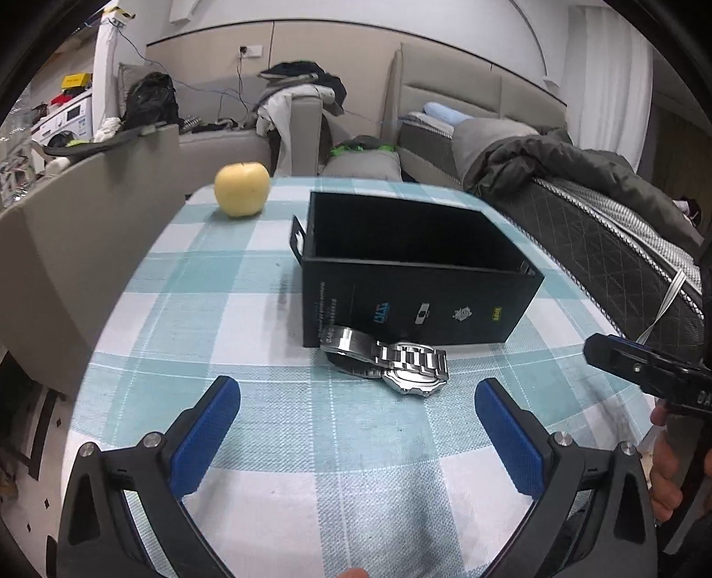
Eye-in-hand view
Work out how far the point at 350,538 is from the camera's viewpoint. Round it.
9 cm
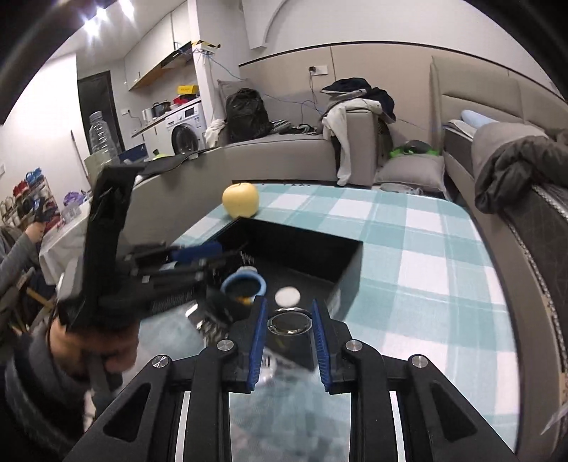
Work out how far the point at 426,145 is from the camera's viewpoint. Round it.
126 cm
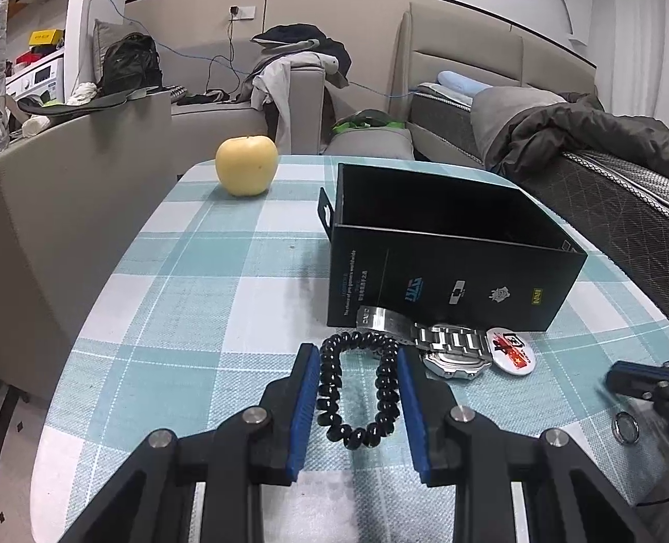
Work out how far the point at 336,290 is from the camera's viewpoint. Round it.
18 cm
